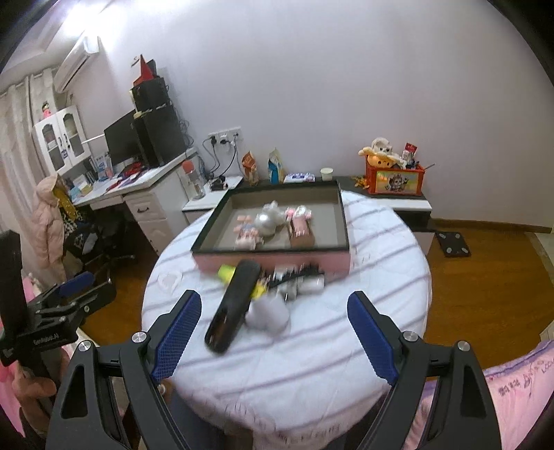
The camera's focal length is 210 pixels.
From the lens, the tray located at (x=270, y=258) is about 35.2 centimeters away.
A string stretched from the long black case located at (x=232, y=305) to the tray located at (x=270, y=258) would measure 10.2 centimeters.
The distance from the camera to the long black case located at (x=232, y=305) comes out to 29.3 centimeters.
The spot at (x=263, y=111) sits 115.6 centimeters from the camera.
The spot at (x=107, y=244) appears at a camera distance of 136.7 centimeters.
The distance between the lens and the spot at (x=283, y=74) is 97.3 centimeters.
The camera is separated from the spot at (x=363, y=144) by 114.4 centimeters.
